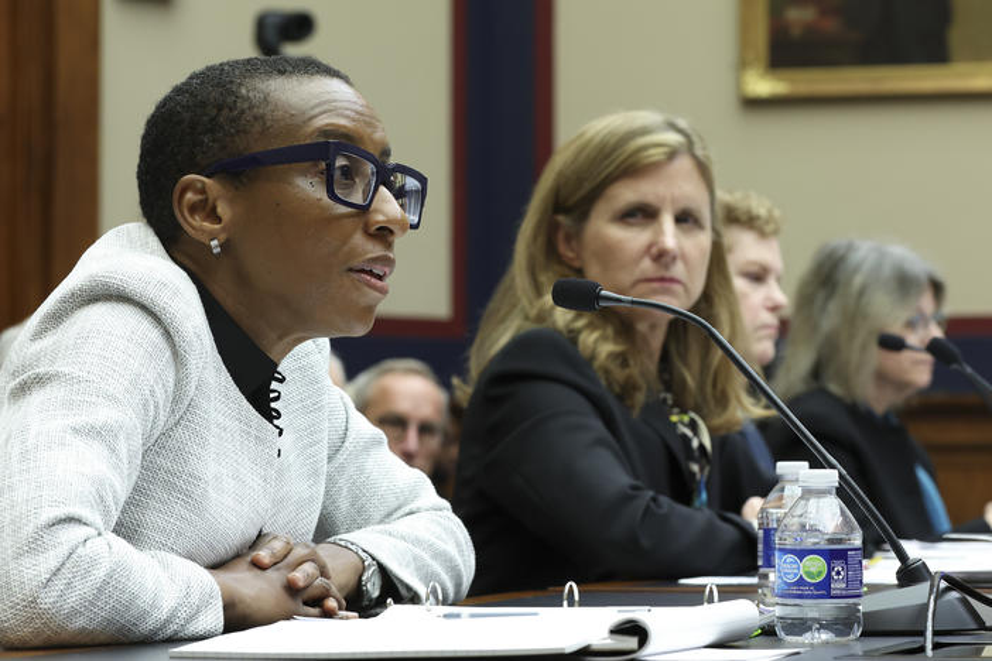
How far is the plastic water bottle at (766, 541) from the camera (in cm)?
405.9
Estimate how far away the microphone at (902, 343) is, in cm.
741.8
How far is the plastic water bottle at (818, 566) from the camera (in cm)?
290.6
